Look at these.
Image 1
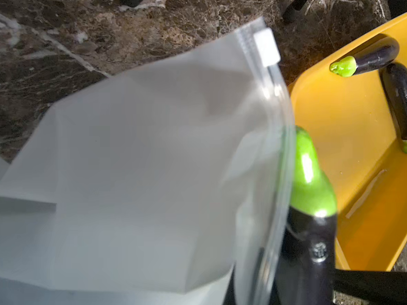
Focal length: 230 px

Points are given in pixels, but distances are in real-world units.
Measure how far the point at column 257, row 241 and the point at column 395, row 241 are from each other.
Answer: The distance of the point at column 257, row 241 from the point at column 395, row 241 is about 31.1cm.
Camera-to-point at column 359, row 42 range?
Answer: The point at column 359, row 42 is at a depth of 23.9cm.
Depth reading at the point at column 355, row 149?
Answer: The point at column 355, row 149 sits 33.9cm from the camera.
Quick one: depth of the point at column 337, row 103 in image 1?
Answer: The point at column 337, row 103 in image 1 has a depth from the camera of 32.3cm.
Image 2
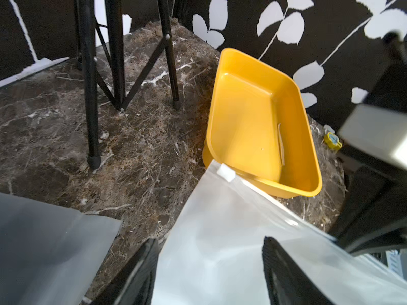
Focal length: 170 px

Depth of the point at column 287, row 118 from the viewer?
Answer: The depth of the point at column 287, row 118 is 47.4cm.
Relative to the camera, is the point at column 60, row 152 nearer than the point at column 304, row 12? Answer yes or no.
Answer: yes
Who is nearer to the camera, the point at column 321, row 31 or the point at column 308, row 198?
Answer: Of the point at column 321, row 31 and the point at column 308, row 198, nearest the camera position is the point at column 308, row 198.
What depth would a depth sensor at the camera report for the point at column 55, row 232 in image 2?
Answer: The depth at the point at column 55, row 232 in image 2 is 19.9cm.
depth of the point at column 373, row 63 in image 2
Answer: The point at column 373, row 63 in image 2 appears at a camera distance of 46.8cm.
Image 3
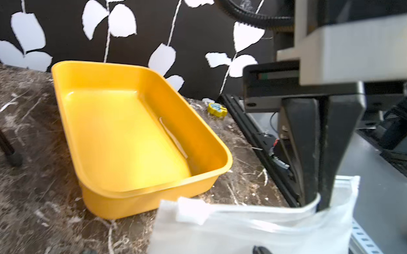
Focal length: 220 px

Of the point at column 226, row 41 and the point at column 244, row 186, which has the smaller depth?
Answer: In this photo, of the point at column 226, row 41 and the point at column 244, row 186, the one closer to the camera is the point at column 244, row 186.
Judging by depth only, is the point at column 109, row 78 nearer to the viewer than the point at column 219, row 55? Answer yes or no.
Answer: yes
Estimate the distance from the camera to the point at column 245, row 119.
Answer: The depth of the point at column 245, row 119 is 68.6cm.
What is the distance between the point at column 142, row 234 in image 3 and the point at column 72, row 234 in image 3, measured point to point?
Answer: The actual distance between the point at column 142, row 234 in image 3 and the point at column 72, row 234 in image 3 is close to 8.9cm.
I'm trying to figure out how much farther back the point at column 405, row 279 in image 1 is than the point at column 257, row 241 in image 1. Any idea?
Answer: Subtracting the depth of the point at column 257, row 241 in image 1 from that of the point at column 405, row 279 in image 1 gives 2.5cm.
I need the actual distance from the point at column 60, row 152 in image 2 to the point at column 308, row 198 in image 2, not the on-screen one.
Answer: The point at column 60, row 152 in image 2 and the point at column 308, row 198 in image 2 are 49.9cm apart.
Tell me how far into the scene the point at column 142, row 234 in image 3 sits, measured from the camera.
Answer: The distance between the lens and the point at column 142, row 234 in image 3 is 28.8cm.
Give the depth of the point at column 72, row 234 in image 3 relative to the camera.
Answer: The distance from the camera to the point at column 72, row 234 in image 3 is 25.1cm.
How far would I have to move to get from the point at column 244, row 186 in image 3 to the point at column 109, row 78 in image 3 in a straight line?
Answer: Between the point at column 244, row 186 in image 3 and the point at column 109, row 78 in image 3, the distance is 38.6cm.
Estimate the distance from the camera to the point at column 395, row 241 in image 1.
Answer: From where the picture was taken, the point at column 395, row 241 in image 1 is about 27.4cm away.
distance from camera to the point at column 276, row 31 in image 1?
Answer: The distance from the camera to the point at column 276, row 31 in image 1 is 28.3cm.
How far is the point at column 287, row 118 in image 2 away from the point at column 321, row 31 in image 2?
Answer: The direct distance between the point at column 287, row 118 in image 2 and the point at column 321, row 31 in image 2 works out to 25.9cm.
